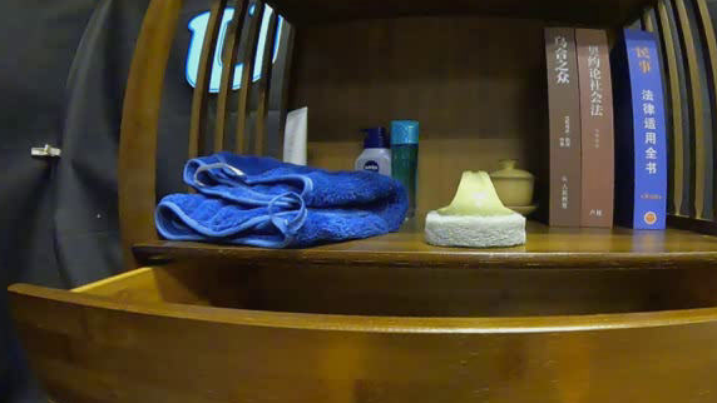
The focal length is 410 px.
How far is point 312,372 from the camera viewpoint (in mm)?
141

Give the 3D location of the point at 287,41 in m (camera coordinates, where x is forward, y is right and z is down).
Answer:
(0.620, -0.128, -0.297)

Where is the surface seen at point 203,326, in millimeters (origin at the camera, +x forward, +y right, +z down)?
(152, -65, 54)

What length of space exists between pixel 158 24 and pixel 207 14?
900 millimetres

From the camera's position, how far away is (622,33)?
36.9cm

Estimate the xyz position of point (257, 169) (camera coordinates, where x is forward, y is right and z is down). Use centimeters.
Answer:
(40.7, -10.3, -3.8)

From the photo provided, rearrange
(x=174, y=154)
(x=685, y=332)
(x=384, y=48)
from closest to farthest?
1. (x=685, y=332)
2. (x=384, y=48)
3. (x=174, y=154)

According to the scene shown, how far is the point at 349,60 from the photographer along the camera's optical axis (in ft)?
2.031

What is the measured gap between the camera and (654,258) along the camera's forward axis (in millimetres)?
210

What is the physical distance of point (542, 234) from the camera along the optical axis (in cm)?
32.7

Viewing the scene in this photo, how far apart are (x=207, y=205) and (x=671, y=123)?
506mm

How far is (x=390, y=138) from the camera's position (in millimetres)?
529

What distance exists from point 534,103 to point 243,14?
1.424 ft

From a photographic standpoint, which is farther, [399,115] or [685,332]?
[399,115]

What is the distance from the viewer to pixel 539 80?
1.826 ft

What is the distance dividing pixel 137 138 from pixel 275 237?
0.165 meters

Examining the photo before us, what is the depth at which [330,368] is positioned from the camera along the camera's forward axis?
13.9cm

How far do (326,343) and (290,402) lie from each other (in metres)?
0.036

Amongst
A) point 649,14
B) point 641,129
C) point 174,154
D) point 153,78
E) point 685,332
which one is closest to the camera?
point 685,332

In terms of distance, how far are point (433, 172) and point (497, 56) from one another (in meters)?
0.230

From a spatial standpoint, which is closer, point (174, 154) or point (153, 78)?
point (153, 78)

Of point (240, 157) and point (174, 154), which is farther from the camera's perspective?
point (174, 154)

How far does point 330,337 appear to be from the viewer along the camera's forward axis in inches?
5.47
